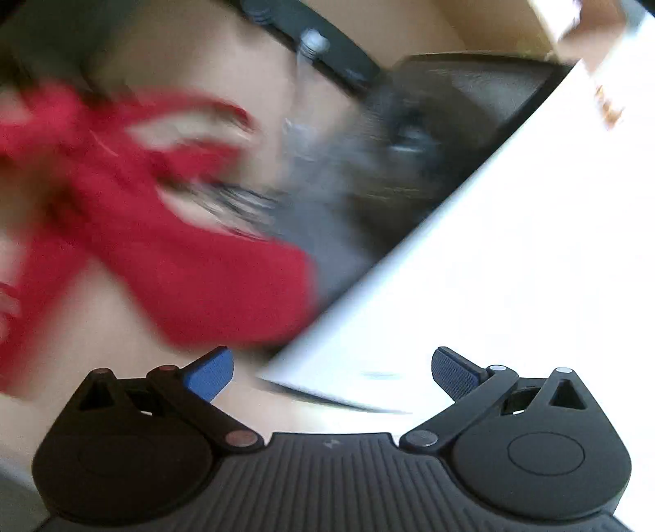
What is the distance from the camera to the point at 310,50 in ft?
1.50

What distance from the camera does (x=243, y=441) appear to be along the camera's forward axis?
55mm

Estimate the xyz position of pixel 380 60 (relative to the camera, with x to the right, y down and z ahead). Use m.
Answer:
(0.091, -0.438, 0.488)

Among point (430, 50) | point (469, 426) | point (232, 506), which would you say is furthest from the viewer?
point (430, 50)

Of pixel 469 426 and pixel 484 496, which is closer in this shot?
pixel 484 496

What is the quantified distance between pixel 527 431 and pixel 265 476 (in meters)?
0.06

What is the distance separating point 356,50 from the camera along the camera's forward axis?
467 mm

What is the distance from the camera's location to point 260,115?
521 mm

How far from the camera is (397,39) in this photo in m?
0.47

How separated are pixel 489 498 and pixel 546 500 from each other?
11 mm

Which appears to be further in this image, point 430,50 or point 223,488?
point 430,50

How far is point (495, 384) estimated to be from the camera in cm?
7.6

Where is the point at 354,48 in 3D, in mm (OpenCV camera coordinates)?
(40, -445, 462)

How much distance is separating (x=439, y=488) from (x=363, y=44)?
647 mm

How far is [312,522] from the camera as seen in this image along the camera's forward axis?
3.7cm

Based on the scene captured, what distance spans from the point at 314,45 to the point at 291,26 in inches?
2.32

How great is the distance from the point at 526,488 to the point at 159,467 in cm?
6.9

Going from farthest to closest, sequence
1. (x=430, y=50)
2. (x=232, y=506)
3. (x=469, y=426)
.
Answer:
1. (x=430, y=50)
2. (x=469, y=426)
3. (x=232, y=506)

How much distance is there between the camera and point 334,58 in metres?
0.47

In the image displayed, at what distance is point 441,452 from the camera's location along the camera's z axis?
54 millimetres

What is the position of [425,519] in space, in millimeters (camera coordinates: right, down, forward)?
(15, 38, 36)

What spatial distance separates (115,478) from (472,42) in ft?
2.67
